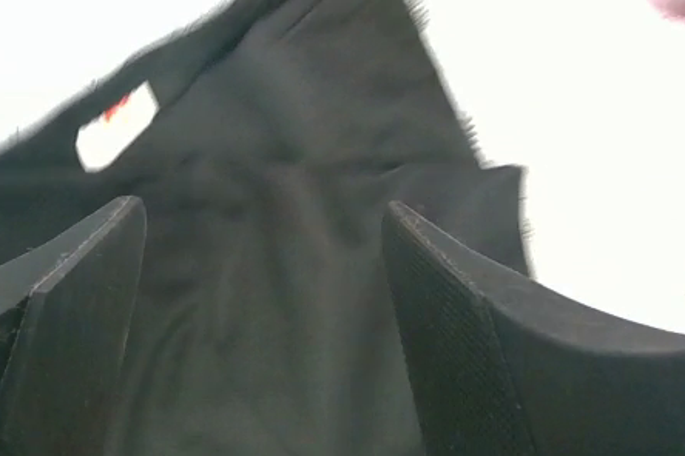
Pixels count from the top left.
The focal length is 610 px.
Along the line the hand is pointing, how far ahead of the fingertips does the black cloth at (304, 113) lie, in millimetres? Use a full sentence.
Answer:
The remaining forward travel before the fingers are even with the black cloth at (304, 113) is 84 mm.
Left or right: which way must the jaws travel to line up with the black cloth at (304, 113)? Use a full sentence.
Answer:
Aligning the TCP with the black cloth at (304, 113) requires a shift to the right.
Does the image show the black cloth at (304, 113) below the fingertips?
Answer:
No.
